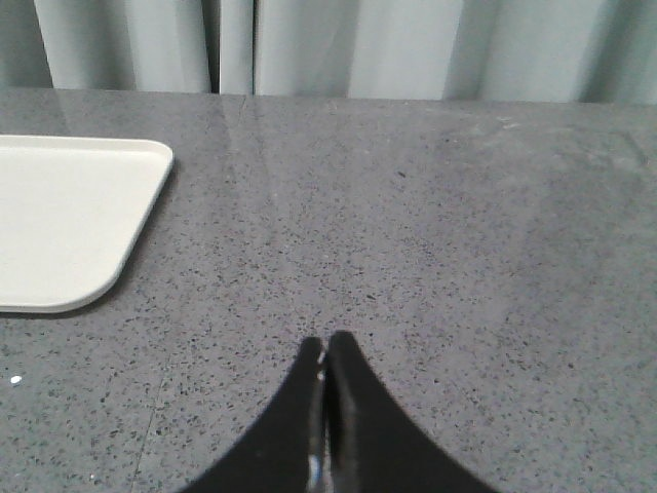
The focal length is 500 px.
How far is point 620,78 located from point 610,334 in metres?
0.453

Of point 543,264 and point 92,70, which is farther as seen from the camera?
point 92,70

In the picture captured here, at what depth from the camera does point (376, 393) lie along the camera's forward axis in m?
0.086

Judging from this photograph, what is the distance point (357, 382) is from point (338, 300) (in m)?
0.249

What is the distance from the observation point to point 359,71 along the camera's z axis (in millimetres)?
625

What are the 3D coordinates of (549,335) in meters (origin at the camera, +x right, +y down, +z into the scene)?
(0.141, 0.063, 0.320)

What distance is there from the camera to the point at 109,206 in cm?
41.0

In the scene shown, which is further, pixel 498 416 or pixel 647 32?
pixel 647 32

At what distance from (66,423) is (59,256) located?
5.51 inches

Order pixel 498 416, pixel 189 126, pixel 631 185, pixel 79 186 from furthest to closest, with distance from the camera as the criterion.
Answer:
pixel 189 126 > pixel 631 185 > pixel 79 186 > pixel 498 416

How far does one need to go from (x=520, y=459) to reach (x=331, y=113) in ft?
1.417

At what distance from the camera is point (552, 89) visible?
0.639 metres

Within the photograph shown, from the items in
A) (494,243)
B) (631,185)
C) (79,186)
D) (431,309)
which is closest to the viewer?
(431,309)

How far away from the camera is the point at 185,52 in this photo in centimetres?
59.4

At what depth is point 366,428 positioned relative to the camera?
75mm

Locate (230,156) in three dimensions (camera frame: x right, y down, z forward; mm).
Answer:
(-93, -76, 494)

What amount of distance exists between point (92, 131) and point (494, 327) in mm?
431

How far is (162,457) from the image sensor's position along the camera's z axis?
0.808 feet

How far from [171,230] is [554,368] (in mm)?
282

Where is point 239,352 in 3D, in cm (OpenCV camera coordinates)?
(-5.0, 7.0, 29.9)

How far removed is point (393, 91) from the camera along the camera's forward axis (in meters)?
0.638

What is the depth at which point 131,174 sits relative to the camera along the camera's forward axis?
0.452 m
